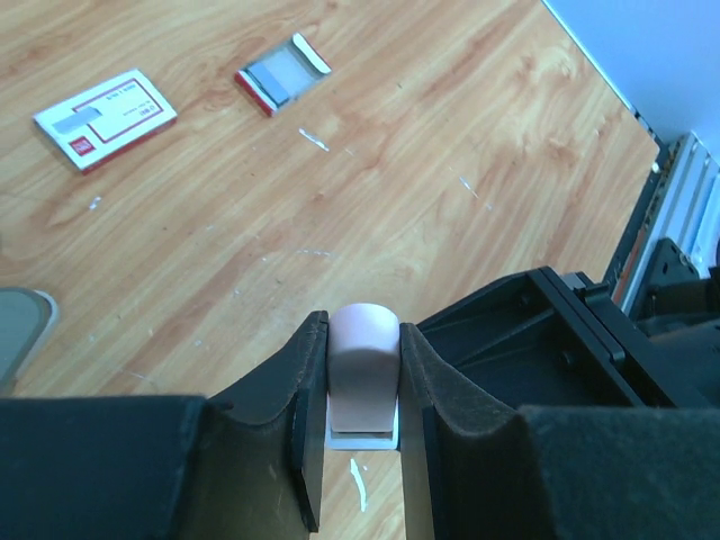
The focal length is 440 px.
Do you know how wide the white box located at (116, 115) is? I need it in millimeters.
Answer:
41
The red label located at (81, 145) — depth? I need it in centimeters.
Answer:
25.3
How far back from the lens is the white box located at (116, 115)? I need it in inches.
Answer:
10.4
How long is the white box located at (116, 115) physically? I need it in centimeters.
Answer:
6.7
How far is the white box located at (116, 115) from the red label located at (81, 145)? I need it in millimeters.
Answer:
28
